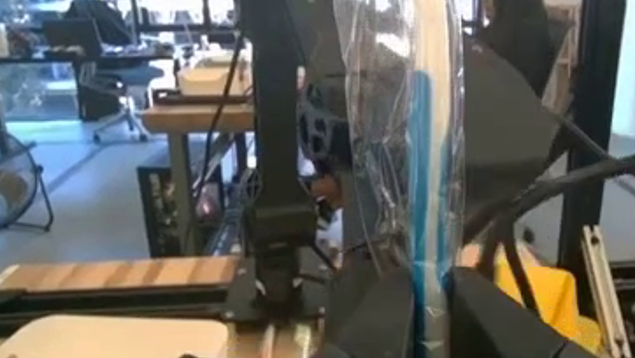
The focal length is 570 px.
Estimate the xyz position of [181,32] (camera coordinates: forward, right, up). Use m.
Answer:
(4.397, -0.995, 1.087)

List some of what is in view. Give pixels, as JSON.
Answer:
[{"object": "wrapped blue toothbrush", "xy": [421, 137]}, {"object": "blue handle", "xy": [421, 286]}]

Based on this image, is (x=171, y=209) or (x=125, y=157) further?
(x=125, y=157)

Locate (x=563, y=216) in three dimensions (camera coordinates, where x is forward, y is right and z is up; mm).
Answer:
(649, 294, -45)

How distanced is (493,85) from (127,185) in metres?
3.726

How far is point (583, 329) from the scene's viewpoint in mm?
590

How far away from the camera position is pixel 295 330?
0.651 m

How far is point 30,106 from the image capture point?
4251 mm

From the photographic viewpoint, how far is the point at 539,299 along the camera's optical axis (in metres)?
0.581

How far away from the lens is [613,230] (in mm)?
2745

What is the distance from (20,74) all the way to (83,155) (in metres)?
0.670

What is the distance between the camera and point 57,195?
3622 mm

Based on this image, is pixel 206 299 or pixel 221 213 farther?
pixel 221 213

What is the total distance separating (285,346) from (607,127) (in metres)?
0.432

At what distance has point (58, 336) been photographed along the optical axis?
0.555m

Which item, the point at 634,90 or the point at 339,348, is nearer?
the point at 339,348

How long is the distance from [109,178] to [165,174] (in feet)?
5.122

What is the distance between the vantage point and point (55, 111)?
13.971 ft
